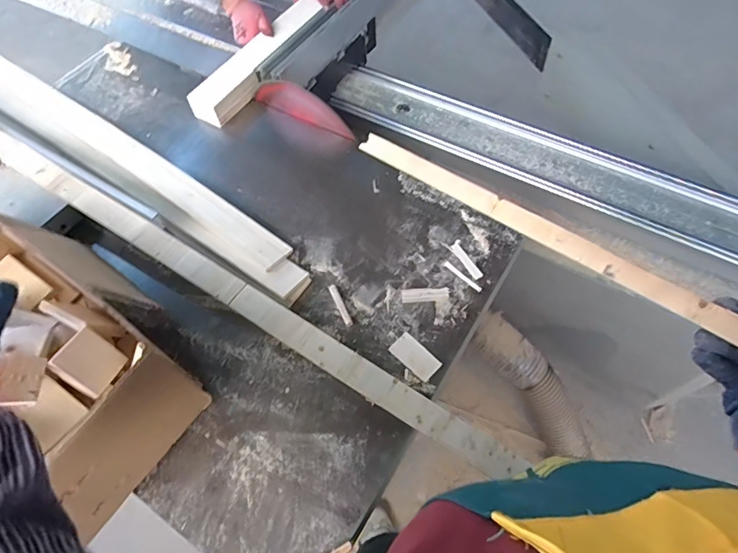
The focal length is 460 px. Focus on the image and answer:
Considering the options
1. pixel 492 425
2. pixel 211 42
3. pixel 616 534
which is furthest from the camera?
pixel 492 425

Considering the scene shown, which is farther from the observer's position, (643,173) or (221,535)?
(643,173)

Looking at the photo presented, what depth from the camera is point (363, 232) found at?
2.500 feet

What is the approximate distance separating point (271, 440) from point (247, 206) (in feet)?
1.315

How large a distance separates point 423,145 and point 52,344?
0.743 metres

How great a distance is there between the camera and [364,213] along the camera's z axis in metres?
0.777

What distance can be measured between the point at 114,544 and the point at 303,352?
0.982 meters

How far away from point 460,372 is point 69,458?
44.81 inches

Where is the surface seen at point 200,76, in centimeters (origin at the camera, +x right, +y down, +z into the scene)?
(-36.9, -44.0, 101.5)

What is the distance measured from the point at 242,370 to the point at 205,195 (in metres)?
0.322

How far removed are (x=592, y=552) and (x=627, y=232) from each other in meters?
0.832

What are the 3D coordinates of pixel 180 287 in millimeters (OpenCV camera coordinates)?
(-294, 16, 724)

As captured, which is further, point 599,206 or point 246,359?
point 599,206

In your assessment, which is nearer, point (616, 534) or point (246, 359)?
point (616, 534)

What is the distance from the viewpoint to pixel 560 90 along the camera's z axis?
1675 millimetres

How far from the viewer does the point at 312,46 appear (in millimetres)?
980

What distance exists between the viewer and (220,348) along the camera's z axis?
678 mm

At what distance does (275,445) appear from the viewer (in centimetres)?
60.7

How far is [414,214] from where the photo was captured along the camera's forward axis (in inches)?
30.60

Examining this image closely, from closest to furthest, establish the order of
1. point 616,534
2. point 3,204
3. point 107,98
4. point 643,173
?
point 616,534 → point 3,204 → point 643,173 → point 107,98

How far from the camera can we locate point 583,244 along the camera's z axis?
1.393 ft

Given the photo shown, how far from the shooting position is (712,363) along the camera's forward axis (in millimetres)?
385

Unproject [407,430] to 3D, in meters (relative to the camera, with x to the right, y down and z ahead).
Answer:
(0.050, 0.198, 0.598)
